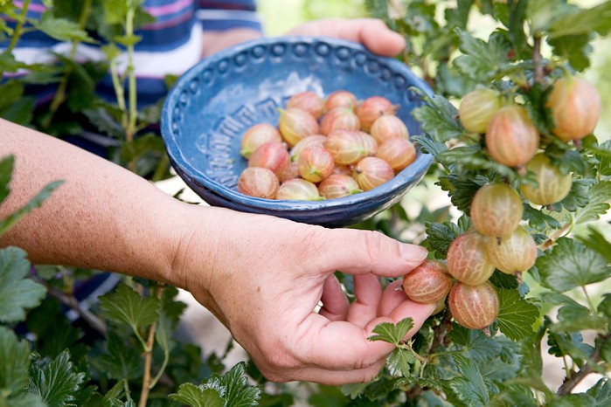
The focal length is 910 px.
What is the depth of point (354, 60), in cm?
63.3
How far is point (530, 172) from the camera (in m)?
0.38
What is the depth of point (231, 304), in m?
0.47
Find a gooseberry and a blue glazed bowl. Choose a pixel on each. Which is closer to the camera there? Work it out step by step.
Gooseberry: pixel (573, 107), depth ≈ 36.7 cm
Blue glazed bowl: pixel (258, 100), depth ≈ 63.6 cm
Compare the depths: 36.7 < 63.6
Closer to the camera: gooseberry
